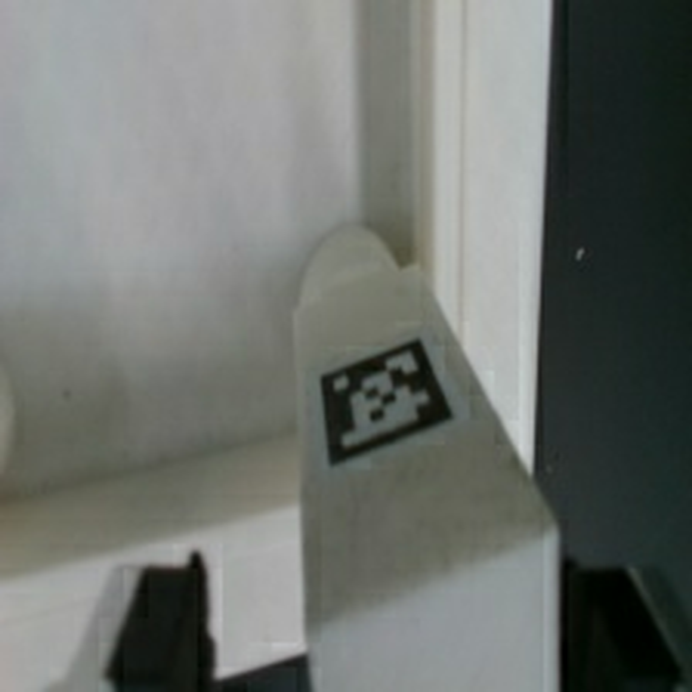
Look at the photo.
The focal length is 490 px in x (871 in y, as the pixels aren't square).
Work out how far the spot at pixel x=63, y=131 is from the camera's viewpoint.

It's 12.8 cm away.

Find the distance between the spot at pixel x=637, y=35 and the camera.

14.6 cm.

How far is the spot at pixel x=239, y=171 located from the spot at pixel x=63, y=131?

About 4.5 cm, straight-line.

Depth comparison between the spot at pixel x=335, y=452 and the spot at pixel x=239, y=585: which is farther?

Looks like the spot at pixel x=239, y=585.

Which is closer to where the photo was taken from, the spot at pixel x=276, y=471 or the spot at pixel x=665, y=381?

It's the spot at pixel x=276, y=471.

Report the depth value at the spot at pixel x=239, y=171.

Depth: 13.6 cm.

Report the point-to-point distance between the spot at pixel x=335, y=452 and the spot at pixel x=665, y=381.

14.6 cm

